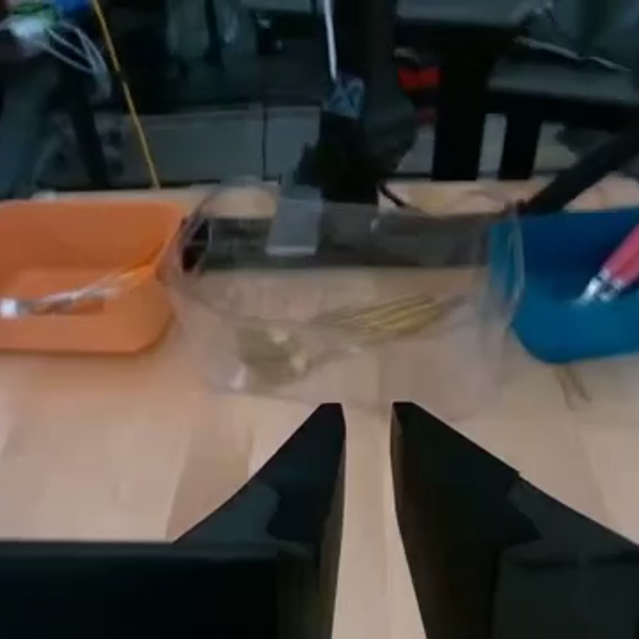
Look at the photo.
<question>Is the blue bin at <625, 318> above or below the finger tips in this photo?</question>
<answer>Above</answer>
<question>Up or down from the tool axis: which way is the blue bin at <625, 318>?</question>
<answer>Down</answer>
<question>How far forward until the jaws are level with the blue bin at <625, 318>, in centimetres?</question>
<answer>Around 31.3 centimetres</answer>
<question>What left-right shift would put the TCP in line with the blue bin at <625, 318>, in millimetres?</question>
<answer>Right by 228 millimetres</answer>
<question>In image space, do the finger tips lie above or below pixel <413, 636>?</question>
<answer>Above</answer>
